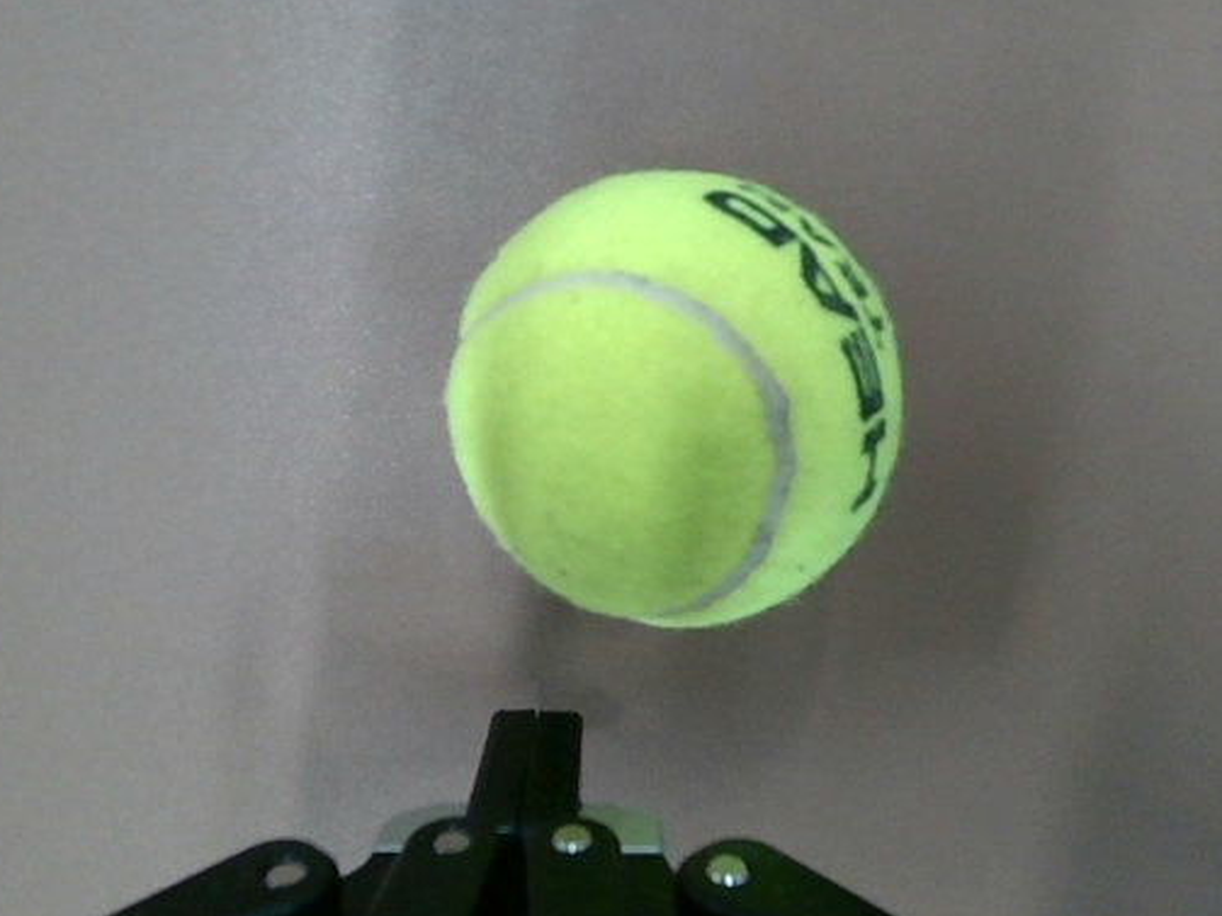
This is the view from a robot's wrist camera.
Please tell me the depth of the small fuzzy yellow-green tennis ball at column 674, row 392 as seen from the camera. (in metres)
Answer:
roughly 0.117 m
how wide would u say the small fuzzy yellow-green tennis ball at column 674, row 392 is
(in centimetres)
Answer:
roughly 6.2 cm
